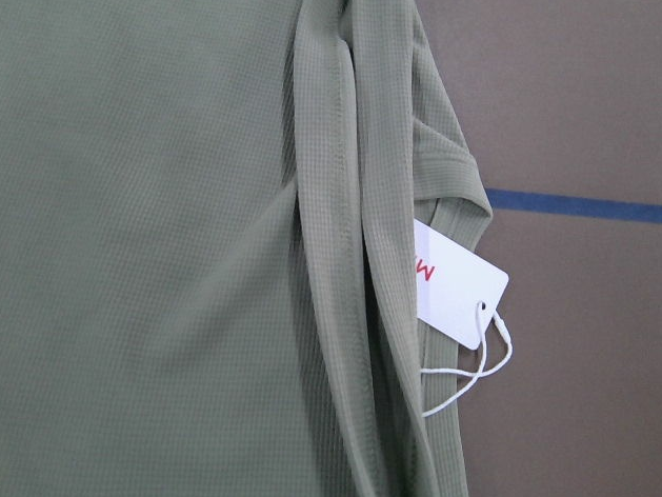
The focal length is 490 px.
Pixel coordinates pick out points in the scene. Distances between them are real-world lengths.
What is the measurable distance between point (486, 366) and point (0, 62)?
263 mm

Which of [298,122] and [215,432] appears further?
[298,122]

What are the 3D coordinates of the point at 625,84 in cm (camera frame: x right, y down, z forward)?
(16.3, -9.0, 26.8)

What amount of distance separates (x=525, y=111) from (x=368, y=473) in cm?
19.4

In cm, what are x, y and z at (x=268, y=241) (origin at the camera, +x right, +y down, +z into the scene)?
(-2.7, -0.3, 21.4)

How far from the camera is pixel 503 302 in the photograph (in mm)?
226

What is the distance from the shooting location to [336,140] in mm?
229

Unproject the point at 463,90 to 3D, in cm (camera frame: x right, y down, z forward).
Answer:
(6.9, -8.3, 25.4)

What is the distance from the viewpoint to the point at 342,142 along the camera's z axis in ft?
0.75

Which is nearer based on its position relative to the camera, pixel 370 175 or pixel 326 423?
pixel 326 423

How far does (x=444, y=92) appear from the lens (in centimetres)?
25.0

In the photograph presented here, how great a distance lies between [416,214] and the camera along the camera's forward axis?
231 mm

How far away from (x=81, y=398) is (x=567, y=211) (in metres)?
0.24

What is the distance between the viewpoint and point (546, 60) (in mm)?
265

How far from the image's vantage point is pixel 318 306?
20.5 cm

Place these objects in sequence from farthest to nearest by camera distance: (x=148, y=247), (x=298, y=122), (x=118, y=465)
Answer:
1. (x=298, y=122)
2. (x=148, y=247)
3. (x=118, y=465)

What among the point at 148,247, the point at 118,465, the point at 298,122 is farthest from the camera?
the point at 298,122

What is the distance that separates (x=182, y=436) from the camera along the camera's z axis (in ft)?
0.63

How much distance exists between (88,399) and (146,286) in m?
0.05

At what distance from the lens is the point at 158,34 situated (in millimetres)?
238

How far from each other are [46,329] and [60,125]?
0.09 meters

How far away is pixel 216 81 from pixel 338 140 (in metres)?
0.07

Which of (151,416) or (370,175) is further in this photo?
(370,175)
